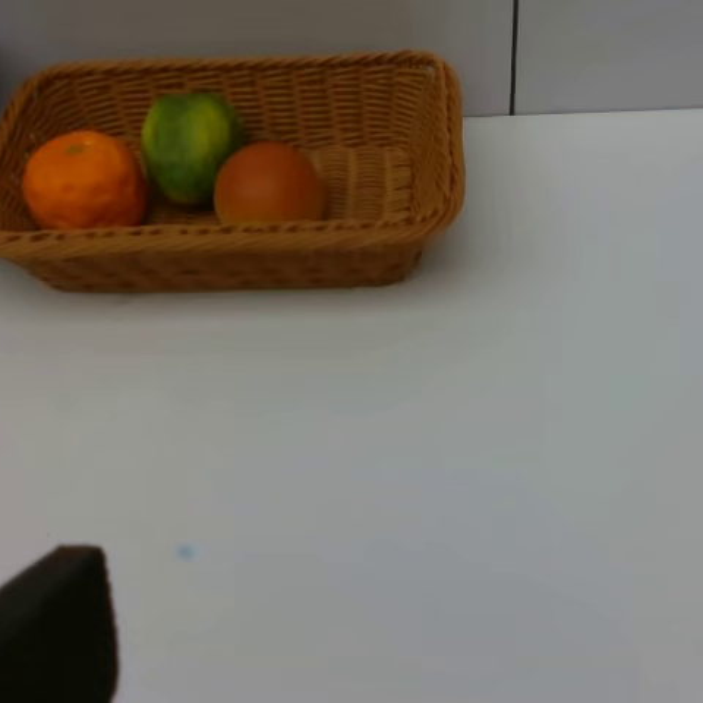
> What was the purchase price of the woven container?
The photo cannot show its price.
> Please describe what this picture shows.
The picture shows a brown wicker basket holding an orange fruit, a green rounded item and a reddish-brown rounded item on a white surface, with part of a dark object at the lower left edge.
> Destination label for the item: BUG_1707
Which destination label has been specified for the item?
BUG_1707
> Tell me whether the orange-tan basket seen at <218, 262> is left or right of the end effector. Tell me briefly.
I'm going with left.
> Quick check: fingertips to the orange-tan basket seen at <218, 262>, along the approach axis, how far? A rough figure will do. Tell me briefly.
Around 39 centimetres forward.
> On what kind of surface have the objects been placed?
The objects rest on a plain, smooth white surface.
